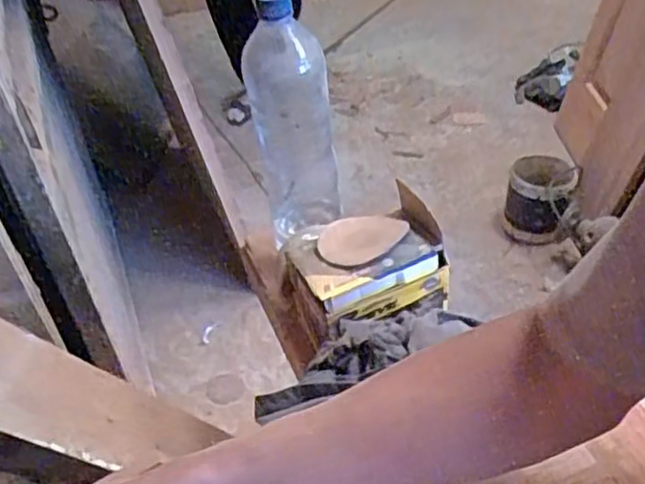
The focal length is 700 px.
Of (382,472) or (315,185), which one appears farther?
(315,185)

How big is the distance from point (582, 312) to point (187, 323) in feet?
5.560

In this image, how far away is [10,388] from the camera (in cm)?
65.9

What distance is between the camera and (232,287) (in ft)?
6.615

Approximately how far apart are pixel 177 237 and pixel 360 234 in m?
1.378

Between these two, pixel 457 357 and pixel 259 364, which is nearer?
pixel 457 357

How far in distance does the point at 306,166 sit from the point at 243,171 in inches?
66.05

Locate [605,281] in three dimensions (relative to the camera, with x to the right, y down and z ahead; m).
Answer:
(0.133, 0.018, 0.321)

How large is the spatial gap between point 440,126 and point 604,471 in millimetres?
2395

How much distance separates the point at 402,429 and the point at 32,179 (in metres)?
0.671

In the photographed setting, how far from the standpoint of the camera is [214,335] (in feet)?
6.299

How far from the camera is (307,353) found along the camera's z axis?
755mm

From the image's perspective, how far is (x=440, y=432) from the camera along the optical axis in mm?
377

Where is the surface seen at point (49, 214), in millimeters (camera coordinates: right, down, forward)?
(-346, -32, 923)

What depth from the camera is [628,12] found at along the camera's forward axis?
2339 mm

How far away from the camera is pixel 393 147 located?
263.0cm

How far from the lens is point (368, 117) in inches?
109.53

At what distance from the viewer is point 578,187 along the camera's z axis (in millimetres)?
1992

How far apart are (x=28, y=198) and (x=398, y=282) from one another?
49.7cm

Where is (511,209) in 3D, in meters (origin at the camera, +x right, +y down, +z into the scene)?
(0.549, -0.094, 2.015)

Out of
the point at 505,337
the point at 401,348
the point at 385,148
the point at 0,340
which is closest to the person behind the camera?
the point at 505,337

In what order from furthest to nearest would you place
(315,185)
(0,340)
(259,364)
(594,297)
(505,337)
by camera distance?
(259,364)
(315,185)
(0,340)
(505,337)
(594,297)

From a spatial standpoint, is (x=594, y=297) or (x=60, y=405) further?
(x=60, y=405)
